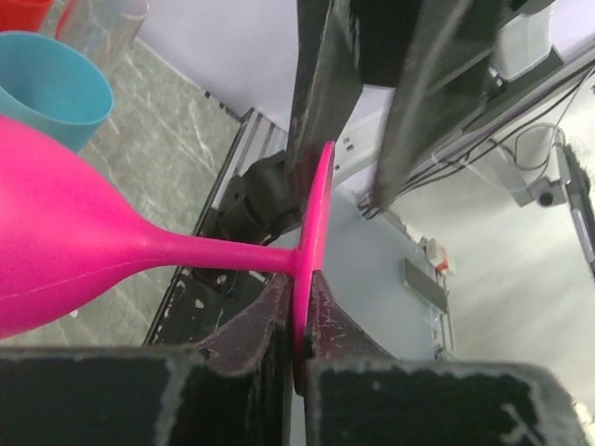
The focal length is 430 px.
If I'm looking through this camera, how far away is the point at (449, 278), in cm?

99.1 centimeters

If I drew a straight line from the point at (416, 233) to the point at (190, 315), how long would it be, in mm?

640 millimeters

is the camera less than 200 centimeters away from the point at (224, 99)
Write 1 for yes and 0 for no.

1

